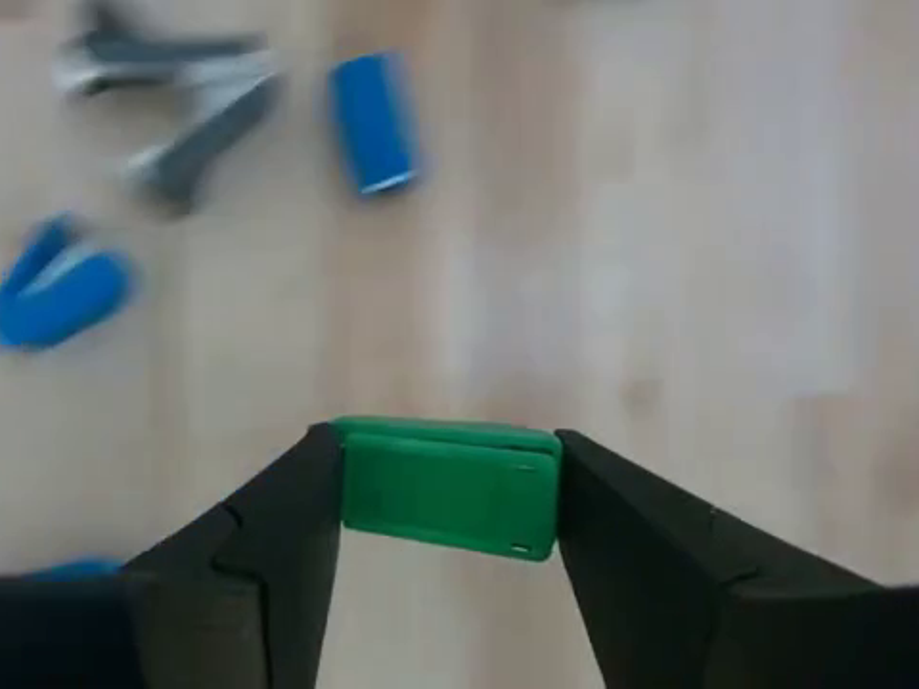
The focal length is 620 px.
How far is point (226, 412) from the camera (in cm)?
18.9
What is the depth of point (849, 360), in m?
0.20
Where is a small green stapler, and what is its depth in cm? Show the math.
Location: (447, 487)
Endpoints: (437, 545), (450, 423)
Apparent size = sqrt((450 - 437)^2 + (545 - 423)^2) = 123 px
Real size ≈ 1.8 cm
Distance = focal length * real size / apparent size = 620 * 1.8 / 123 = 9.1 cm
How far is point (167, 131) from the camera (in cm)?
19.2
